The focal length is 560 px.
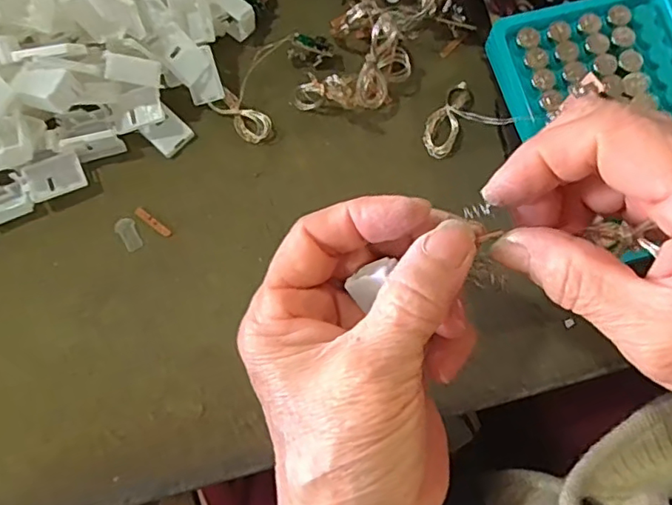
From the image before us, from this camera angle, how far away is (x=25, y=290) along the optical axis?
281mm

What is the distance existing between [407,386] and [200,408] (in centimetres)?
13.1

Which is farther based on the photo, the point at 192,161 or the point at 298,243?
the point at 192,161

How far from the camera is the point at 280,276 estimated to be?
196 mm

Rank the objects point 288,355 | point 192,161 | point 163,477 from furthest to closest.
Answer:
point 192,161 > point 163,477 > point 288,355

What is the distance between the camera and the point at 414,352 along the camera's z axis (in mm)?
173

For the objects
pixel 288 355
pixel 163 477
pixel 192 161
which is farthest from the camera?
pixel 192 161

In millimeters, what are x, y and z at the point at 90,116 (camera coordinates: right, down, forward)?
(-126, -70, 290)

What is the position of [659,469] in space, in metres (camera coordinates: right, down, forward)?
(0.180, 0.120, 0.310)

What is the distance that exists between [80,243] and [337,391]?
0.18 metres

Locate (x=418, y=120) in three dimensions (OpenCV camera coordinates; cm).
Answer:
(4.4, -7.0, 29.7)

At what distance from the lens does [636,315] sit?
0.16 meters

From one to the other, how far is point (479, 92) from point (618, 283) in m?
0.16

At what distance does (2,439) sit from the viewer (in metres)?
0.26

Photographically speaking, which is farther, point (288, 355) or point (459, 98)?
point (459, 98)

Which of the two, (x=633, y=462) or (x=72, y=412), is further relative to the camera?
(x=633, y=462)

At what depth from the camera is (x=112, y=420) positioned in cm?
26.6

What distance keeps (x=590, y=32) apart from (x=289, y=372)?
0.22m

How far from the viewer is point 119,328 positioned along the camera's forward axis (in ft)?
0.90

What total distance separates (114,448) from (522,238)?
206 millimetres

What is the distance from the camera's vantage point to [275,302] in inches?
7.57

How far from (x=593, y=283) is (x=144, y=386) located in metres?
0.20

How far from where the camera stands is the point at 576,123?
158mm
